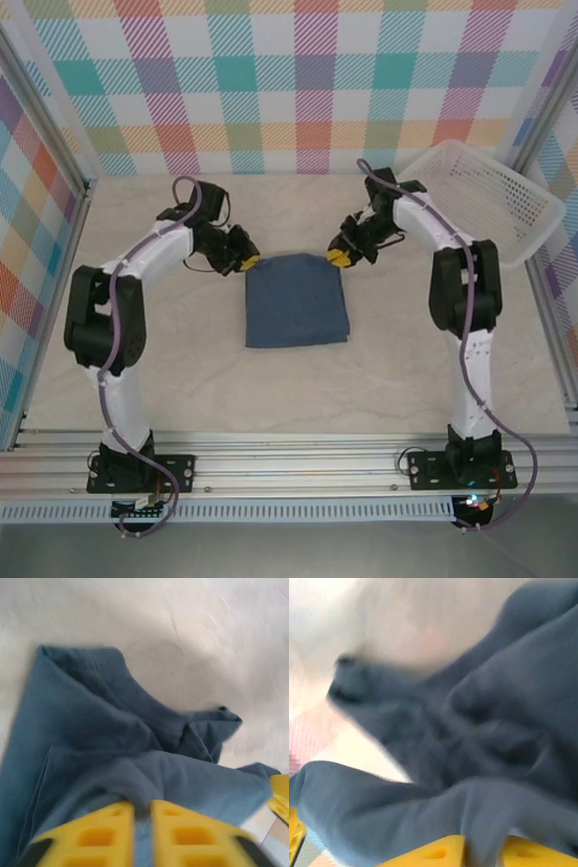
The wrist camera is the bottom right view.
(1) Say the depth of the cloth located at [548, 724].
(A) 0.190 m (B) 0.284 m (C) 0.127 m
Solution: C
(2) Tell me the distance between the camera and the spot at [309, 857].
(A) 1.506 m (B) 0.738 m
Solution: B
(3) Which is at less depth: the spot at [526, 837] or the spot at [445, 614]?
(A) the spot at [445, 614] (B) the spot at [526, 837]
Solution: B
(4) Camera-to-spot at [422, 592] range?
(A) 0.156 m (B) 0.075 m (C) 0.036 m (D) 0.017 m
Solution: A
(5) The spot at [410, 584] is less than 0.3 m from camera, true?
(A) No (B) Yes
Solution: B
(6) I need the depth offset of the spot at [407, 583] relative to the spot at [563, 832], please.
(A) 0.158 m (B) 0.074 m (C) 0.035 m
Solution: B
